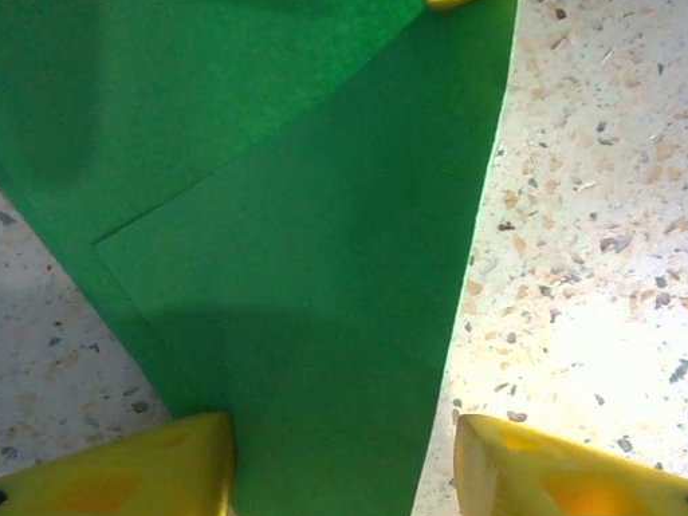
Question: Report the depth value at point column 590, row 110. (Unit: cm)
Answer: 9.8 cm

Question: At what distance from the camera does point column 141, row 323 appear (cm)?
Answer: 9.2 cm

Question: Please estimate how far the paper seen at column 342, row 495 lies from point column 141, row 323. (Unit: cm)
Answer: 4.9 cm

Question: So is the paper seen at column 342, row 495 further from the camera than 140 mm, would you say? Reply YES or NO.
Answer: NO

